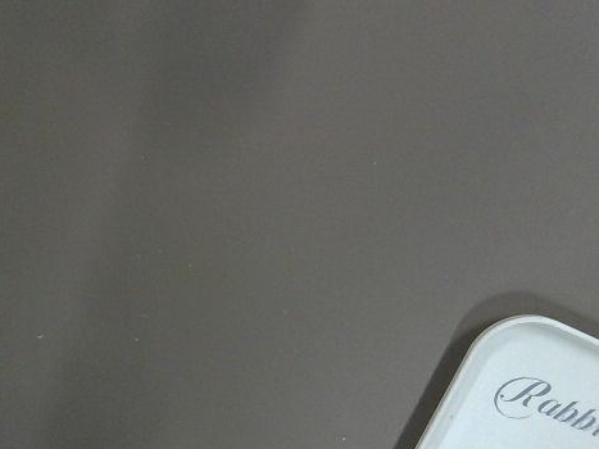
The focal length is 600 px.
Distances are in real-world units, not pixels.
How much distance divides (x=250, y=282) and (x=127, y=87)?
119 mm

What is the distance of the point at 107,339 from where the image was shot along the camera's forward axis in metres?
0.33

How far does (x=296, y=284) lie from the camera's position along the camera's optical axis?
0.32 meters

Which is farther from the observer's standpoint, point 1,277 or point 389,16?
point 1,277

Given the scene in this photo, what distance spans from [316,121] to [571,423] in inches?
8.73

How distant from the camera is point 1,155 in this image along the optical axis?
316 millimetres

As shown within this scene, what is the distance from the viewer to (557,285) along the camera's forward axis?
32.0cm

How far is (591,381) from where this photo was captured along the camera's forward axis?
0.33m

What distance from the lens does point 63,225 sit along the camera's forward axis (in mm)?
321

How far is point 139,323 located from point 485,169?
0.20 metres

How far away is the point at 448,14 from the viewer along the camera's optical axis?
0.30 meters

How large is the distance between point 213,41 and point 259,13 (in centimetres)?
2.7

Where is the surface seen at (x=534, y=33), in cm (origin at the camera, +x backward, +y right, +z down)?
(-29.8, 11.6, -9.4)

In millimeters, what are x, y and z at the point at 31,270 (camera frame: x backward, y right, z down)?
(-326, -146, 25)

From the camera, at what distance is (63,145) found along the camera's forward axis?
0.31m

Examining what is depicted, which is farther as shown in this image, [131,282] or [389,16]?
[131,282]

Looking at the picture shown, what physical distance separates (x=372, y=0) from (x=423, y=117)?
0.06m

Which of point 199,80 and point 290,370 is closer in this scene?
point 199,80

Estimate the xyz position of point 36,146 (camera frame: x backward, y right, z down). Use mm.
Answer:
(-314, -137, -40)

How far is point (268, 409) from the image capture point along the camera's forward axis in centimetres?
33.7

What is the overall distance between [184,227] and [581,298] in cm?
21.8
